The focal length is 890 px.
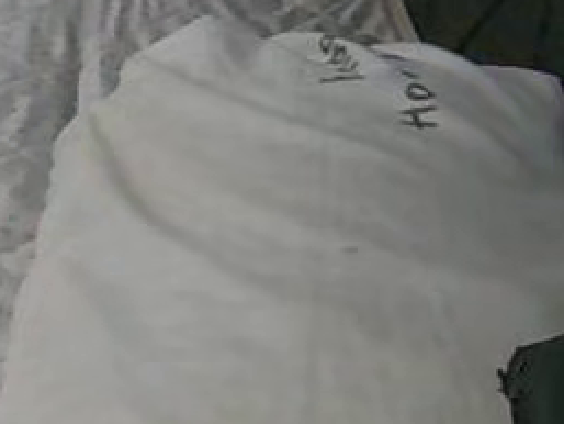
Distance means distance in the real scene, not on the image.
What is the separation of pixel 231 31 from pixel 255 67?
0.059m

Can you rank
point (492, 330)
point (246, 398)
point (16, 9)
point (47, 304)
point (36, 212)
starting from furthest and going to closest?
1. point (16, 9)
2. point (36, 212)
3. point (47, 304)
4. point (492, 330)
5. point (246, 398)

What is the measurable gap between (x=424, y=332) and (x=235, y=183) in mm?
129

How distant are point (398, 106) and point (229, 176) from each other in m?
0.110

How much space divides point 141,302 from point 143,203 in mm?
74

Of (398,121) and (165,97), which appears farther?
(165,97)

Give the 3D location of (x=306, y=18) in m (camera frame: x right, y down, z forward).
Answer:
(0.021, -0.192, 0.943)

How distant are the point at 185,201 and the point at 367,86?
0.460 ft

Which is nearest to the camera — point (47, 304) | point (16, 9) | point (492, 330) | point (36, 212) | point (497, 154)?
point (492, 330)

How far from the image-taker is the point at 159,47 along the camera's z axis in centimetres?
61.4

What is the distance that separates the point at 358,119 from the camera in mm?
489

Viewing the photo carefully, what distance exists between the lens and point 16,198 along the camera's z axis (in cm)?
67.8

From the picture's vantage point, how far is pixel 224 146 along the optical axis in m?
0.471

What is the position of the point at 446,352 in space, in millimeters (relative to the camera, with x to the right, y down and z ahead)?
(62, 54, 350)

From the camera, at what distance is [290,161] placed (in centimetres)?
45.3

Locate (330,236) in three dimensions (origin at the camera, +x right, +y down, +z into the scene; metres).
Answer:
(0.020, 0.011, 0.402)

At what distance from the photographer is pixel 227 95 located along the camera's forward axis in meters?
0.522

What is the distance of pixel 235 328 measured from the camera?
0.355m

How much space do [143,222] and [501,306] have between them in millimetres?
164

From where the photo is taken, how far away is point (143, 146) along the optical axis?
491 mm

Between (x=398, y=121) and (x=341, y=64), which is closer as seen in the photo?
(x=398, y=121)

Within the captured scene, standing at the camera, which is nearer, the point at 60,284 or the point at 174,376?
the point at 174,376

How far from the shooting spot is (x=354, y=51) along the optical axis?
0.567 metres
